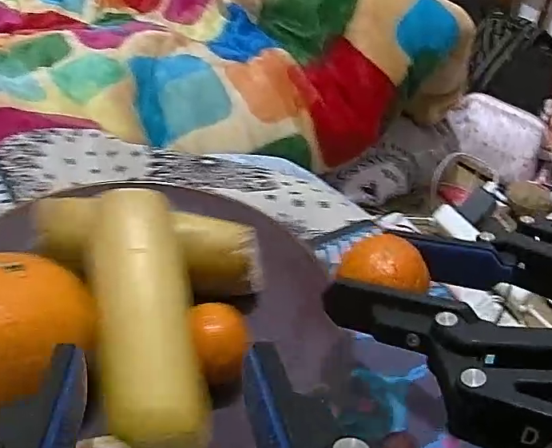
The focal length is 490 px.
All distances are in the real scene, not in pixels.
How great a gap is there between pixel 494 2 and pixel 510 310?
921 millimetres

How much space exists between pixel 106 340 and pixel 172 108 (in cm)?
40.3

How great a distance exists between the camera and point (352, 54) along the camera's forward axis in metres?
0.617

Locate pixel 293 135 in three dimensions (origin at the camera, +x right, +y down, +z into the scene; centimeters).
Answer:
(2.2, -10.2, 56.5)

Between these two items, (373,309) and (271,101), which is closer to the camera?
(373,309)

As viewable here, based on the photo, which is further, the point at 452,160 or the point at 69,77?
the point at 452,160

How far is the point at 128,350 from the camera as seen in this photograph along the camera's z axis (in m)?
0.155

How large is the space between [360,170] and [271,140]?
7.01 inches

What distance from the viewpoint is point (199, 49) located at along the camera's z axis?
2.024 feet

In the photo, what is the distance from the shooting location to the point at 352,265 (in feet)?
0.586

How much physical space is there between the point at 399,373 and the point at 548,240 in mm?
99

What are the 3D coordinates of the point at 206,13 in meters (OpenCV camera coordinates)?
(-0.103, -0.352, 0.763)

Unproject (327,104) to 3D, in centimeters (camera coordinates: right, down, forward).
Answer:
(6.8, -15.0, 60.9)

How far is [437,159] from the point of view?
76.3cm

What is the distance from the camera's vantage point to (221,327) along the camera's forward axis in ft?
0.601

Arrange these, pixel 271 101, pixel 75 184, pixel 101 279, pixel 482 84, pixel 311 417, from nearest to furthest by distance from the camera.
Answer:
pixel 311 417 < pixel 101 279 < pixel 75 184 < pixel 271 101 < pixel 482 84

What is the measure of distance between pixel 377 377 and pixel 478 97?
0.839 metres

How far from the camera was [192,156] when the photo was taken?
0.362m

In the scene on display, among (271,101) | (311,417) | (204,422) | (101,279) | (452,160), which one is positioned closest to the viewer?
(311,417)

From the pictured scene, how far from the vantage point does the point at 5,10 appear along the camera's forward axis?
0.736m

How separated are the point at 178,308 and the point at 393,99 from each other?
0.518 m

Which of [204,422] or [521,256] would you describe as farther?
[521,256]

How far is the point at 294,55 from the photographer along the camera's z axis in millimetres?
667
